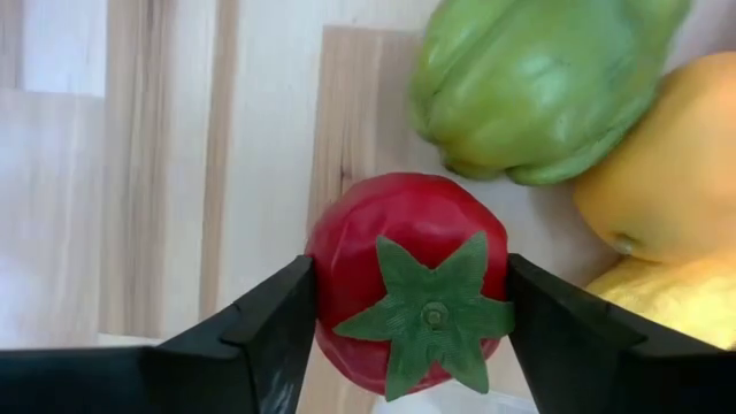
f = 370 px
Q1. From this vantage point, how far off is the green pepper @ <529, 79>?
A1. 9.4 centimeters

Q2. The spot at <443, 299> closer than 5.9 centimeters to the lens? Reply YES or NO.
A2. NO

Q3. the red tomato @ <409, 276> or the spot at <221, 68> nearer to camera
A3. the red tomato @ <409, 276>

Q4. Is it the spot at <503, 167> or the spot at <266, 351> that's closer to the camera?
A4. the spot at <266, 351>

